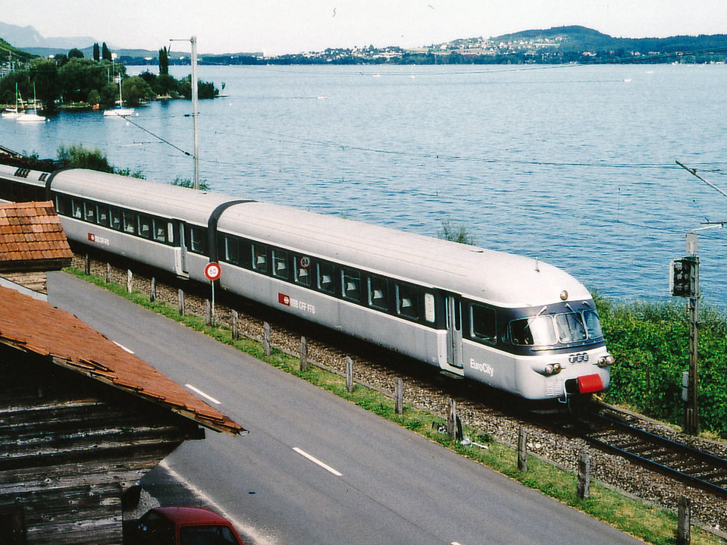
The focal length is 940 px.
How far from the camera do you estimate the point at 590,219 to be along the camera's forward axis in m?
70.7

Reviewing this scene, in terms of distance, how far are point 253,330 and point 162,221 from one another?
709 cm

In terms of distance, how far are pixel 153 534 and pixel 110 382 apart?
4912 millimetres

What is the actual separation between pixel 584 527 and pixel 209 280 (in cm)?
1882

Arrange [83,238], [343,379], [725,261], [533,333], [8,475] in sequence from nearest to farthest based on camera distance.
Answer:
[8,475] → [533,333] → [343,379] → [83,238] → [725,261]

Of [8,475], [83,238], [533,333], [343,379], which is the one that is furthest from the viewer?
[83,238]

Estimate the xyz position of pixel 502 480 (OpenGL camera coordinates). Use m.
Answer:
(2.65, -3.97, -18.05)

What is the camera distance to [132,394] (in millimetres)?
9890

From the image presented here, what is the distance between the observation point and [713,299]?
48674mm

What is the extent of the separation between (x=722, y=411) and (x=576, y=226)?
155ft

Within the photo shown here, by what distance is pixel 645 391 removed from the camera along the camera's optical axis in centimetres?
2379

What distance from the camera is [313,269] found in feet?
86.8

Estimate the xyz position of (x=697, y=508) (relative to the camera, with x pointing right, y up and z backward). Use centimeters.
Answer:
(601, -425, -1714)

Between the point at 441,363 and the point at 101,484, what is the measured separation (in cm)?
1283

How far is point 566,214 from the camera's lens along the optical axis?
237ft

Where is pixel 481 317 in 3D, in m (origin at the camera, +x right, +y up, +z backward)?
(2.60, -0.98, -20.73)

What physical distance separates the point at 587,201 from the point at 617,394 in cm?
5624

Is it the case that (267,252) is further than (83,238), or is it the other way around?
(83,238)

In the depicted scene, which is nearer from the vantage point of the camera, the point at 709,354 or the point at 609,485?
the point at 609,485

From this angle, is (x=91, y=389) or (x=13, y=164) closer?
(x=91, y=389)

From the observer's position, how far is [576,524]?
1614 cm

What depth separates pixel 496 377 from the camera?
20.5 metres

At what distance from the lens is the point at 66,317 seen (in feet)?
47.6
